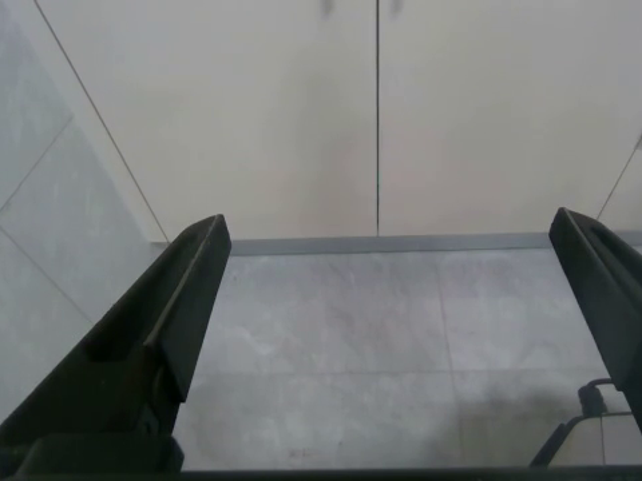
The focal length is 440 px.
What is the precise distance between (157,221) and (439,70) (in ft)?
1.953

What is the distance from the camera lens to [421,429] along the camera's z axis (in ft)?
2.481

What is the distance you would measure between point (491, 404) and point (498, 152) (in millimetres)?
451

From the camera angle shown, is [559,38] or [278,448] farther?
[278,448]

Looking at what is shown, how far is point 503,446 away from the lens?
72.2 centimetres

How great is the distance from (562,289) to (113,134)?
909mm

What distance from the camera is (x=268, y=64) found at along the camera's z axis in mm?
619

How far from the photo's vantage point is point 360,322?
2.993 ft

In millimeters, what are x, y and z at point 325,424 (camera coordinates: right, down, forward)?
(11, 330, 783)

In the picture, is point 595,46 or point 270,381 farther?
point 270,381

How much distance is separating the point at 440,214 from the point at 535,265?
29.7 cm

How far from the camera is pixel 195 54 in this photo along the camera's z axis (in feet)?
2.012

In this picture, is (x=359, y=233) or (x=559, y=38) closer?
(x=559, y=38)

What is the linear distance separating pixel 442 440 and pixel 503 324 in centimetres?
27.1

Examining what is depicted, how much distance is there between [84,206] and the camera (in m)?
0.727

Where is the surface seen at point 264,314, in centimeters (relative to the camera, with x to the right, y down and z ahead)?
(-11.8, 15.9, 95.1)

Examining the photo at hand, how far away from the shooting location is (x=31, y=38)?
61.2cm

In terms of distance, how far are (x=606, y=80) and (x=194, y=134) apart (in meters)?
0.631

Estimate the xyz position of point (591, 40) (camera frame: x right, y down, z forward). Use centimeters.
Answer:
(36.6, -27.1, 55.7)

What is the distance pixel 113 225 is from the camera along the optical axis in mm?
807

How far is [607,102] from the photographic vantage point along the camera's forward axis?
62.6 cm
